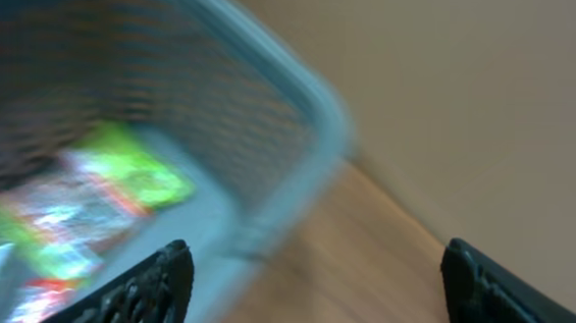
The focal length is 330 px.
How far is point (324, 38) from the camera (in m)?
0.563
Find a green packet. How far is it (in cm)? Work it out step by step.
Location: (109, 155)
Endpoints: (85, 139), (188, 196)
Span in pixels = sqrt((188 - 85)^2 + (196 - 139)^2) = 118 px
Physical span: about 14.9 cm
Depth = focal length * physical span / span in pixels = 330 * 14.9 / 118 = 41.7 cm
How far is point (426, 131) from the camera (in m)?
0.547
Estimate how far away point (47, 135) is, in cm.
37.5
